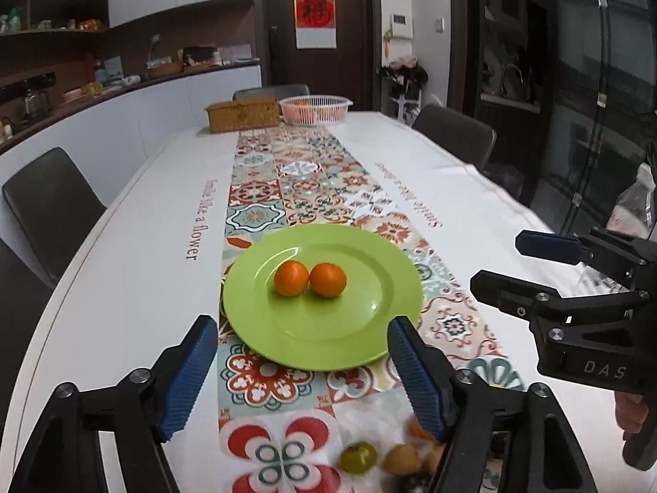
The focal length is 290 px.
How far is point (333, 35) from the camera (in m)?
1.877
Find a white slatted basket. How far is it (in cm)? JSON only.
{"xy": [309, 110], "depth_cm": 90.9}
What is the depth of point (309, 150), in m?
0.717
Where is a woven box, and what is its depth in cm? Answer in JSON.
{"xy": [258, 112], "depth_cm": 91.2}
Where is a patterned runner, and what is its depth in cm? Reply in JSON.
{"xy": [286, 423], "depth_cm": 20.4}
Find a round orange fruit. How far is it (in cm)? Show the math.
Pixel: (327, 276)
Endpoints: (310, 280), (346, 280)
Span in the image = 346 - 310 = 36 px
Real span ≈ 3.8 cm
Distance = focal length * real span / span in the image = 290 * 3.8 / 36 = 30.6 cm
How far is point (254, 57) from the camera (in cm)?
174.5
